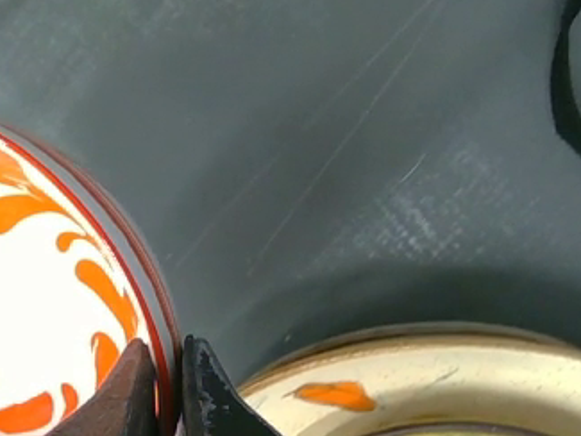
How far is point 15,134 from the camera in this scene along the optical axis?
12.7 cm

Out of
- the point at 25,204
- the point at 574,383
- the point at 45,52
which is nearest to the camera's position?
the point at 25,204

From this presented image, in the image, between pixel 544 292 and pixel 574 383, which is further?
pixel 544 292

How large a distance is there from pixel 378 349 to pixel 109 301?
8.8 centimetres

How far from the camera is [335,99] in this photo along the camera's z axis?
0.239m

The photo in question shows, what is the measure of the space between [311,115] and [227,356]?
0.097 metres

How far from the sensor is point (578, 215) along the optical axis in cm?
24.0

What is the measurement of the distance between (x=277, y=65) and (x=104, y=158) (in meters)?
0.071

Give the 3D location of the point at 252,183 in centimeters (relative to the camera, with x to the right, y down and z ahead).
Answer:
(-1.4, -1.2, 24.9)

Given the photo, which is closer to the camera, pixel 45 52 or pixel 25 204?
pixel 25 204

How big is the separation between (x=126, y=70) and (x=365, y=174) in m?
0.090

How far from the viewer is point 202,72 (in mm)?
241

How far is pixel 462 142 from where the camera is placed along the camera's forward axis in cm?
23.8

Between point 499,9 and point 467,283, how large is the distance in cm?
8.9

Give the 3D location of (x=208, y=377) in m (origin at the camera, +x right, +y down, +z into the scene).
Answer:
(-0.014, 0.027, 0.116)

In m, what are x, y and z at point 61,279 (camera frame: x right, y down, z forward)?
(-0.059, 0.016, 0.174)

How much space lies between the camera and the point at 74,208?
4.87 inches

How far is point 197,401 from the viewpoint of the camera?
4.12 inches

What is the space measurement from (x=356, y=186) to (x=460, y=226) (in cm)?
3.7

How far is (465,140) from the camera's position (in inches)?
9.35

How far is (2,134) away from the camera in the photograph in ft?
0.411

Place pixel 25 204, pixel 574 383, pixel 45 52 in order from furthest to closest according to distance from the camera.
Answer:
1. pixel 45 52
2. pixel 574 383
3. pixel 25 204

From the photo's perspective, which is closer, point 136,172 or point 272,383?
point 272,383
